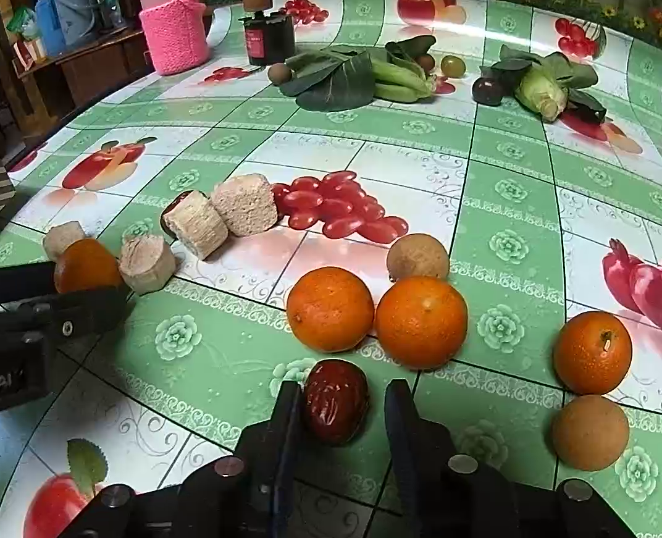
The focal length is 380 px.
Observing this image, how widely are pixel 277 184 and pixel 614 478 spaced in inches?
8.60

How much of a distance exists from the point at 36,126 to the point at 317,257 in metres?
2.366

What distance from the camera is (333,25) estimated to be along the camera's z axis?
46.0 cm

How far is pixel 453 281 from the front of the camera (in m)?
0.160

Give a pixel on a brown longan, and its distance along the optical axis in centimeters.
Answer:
(418, 257), 14.3 centimeters

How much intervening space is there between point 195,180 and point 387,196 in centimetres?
12.0

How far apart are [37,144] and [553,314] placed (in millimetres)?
502

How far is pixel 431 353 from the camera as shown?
120 millimetres

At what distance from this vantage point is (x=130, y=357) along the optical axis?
143mm

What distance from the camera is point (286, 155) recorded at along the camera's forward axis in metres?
0.237

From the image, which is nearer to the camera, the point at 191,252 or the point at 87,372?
the point at 87,372

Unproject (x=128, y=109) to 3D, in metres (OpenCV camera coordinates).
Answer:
(-0.226, -0.183, 0.358)

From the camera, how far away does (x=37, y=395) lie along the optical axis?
0.272 ft

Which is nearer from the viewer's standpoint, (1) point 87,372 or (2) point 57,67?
(1) point 87,372

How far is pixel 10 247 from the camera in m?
0.209

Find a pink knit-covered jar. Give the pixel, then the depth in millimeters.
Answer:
[173, 20], 370 millimeters

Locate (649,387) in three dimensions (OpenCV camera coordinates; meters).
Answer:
(0.137, 0.047, 0.115)

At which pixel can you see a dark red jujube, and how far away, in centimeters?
(336, 401), 11.3 centimeters

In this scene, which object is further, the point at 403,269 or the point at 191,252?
the point at 191,252

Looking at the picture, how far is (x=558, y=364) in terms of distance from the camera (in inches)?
4.68
